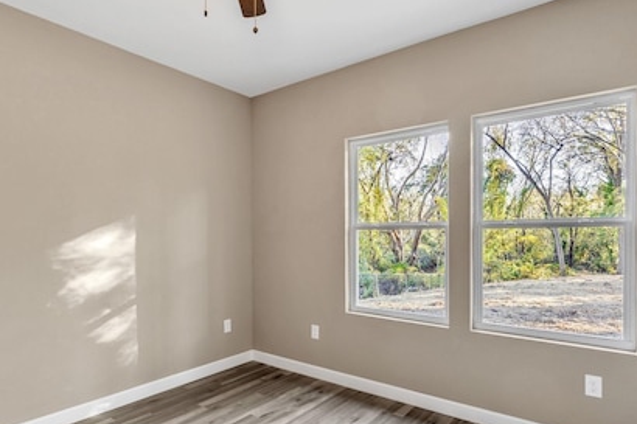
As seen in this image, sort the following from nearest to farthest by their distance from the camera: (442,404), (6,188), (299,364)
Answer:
(6,188) < (442,404) < (299,364)

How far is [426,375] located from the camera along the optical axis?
9.90 feet

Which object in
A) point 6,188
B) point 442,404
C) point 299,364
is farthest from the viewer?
point 299,364

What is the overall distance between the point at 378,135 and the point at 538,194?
1.30 meters

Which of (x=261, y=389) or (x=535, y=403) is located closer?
(x=535, y=403)

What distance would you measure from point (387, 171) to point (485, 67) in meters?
1.01

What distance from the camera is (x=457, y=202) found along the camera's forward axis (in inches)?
118

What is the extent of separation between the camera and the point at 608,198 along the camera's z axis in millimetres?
2511

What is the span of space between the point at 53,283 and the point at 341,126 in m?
2.54

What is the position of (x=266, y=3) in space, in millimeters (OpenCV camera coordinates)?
(-338, -1285, 2669)

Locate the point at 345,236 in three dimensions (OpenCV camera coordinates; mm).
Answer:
(227, 236, 3580)

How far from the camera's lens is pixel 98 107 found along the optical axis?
3.00 metres

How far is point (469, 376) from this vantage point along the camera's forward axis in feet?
9.27

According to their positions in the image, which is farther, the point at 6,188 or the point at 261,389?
the point at 261,389

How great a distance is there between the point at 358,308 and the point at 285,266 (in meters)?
0.86

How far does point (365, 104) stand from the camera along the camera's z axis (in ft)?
11.5

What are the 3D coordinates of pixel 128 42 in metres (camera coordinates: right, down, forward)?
(-1.43, -1.25, 3.10)

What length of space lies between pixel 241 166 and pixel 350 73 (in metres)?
1.38

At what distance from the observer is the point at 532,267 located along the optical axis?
8.94ft

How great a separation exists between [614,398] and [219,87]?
3849mm

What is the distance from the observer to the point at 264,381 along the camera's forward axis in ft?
11.5

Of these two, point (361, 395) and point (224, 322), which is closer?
point (361, 395)

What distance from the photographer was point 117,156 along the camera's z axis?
308cm
